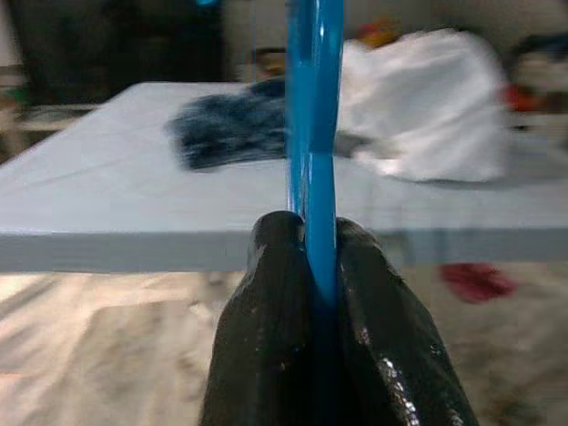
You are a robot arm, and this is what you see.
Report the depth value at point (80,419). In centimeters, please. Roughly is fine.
86cm

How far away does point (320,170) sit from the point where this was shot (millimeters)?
81mm

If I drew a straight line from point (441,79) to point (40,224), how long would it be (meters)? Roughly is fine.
0.43m

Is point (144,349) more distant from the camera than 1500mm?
nope

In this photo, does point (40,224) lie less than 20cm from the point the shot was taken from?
nope

